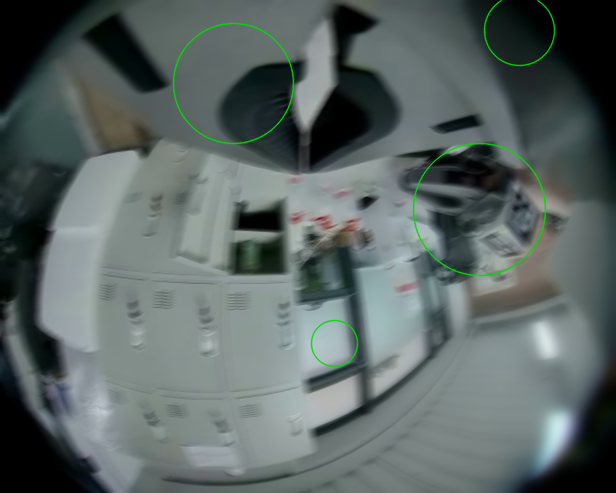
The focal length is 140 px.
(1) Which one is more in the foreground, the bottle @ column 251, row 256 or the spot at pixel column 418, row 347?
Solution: The bottle @ column 251, row 256
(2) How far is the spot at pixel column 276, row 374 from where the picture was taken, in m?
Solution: 0.47 m
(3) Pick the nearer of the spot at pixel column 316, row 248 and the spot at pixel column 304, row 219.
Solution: The spot at pixel column 304, row 219
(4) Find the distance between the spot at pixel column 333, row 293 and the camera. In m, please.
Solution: 1.55 m
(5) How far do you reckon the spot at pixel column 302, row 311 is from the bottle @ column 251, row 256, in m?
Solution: 0.91 m
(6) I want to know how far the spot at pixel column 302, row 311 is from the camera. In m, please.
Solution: 1.38 m
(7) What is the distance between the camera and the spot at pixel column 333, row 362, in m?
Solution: 1.29 m
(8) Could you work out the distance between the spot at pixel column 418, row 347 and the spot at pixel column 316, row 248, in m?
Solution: 2.53 m
